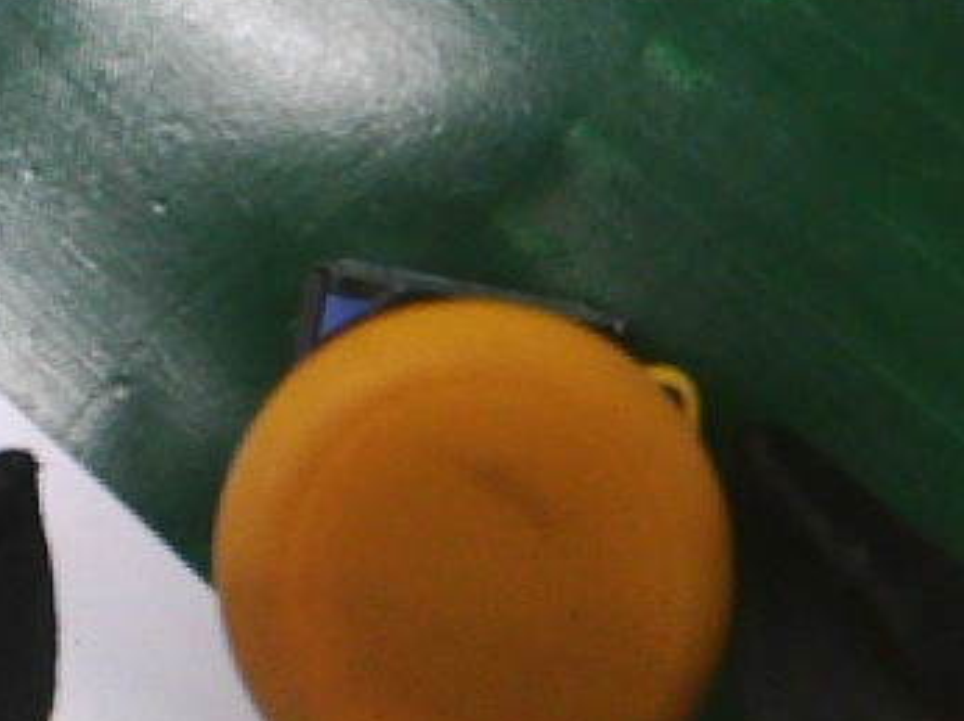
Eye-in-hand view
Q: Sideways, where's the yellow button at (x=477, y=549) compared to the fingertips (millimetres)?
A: Right by 5 mm.
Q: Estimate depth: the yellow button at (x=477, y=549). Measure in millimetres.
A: 107 mm.
